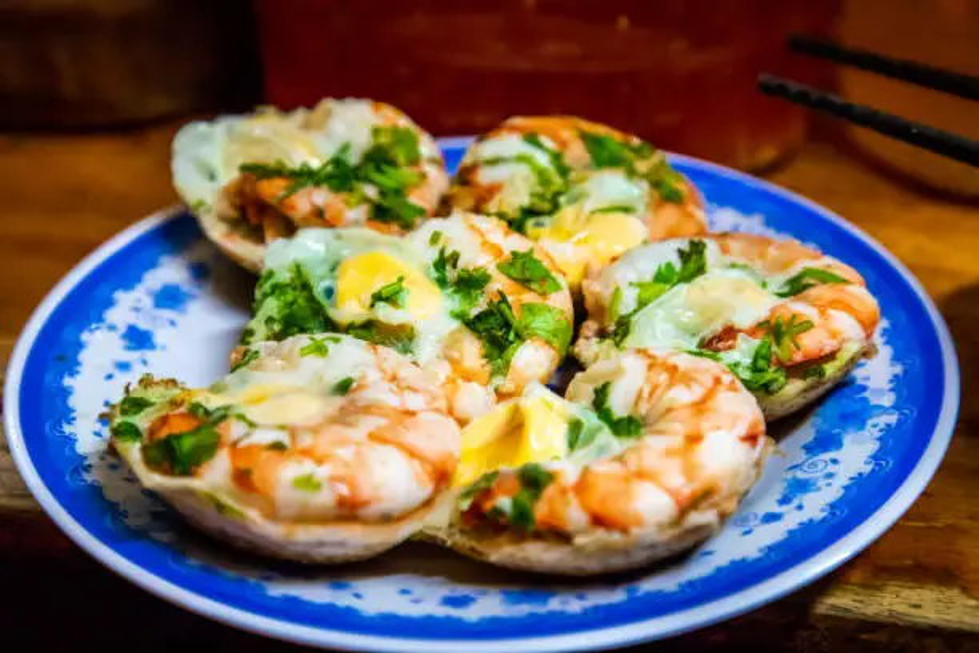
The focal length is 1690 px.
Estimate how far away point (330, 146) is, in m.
0.45
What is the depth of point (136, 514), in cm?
35.4
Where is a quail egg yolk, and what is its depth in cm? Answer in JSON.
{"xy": [279, 404], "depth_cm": 35.1}
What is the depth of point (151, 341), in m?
0.42
